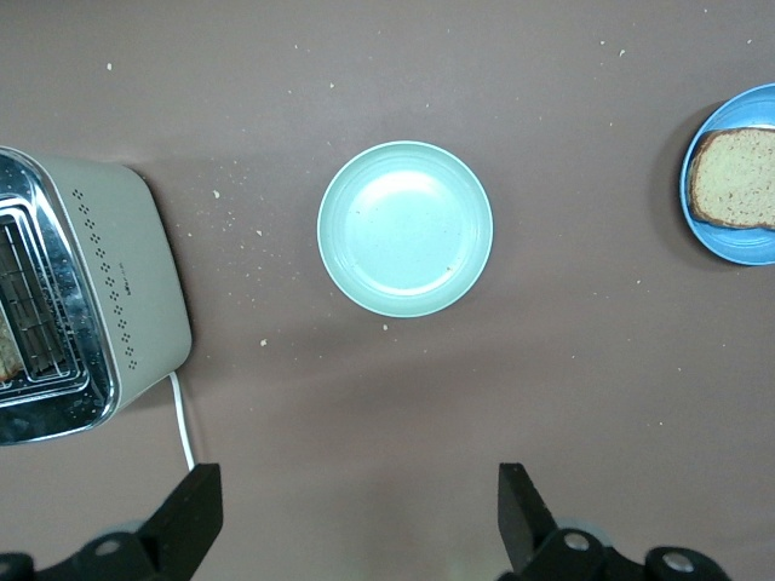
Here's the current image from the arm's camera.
In a left-right mirrored copy of this photo, which side shows the toaster, left or right?
(A) right
(B) left
=> A
If I slice the image with a vertical cut through the gripper, which piece, left or right, would not contain the toaster?
(A) right
(B) left
=> A
